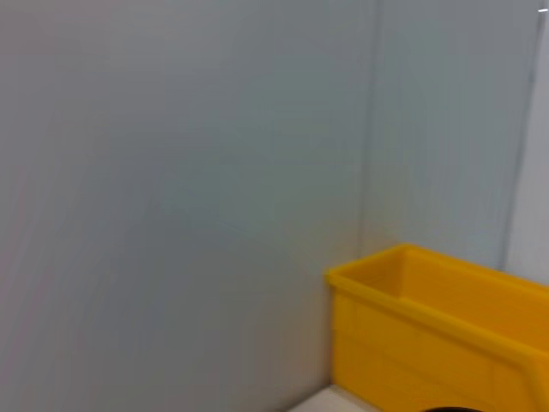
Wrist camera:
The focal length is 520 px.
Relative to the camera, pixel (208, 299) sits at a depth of 38.9 cm.
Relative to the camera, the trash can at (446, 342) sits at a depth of 41.5 cm.
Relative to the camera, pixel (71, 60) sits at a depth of 27.9 cm.
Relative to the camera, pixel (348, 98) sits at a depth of 45.6 cm.
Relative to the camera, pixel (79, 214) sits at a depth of 30.1 cm.
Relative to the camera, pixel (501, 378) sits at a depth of 38.7 cm.
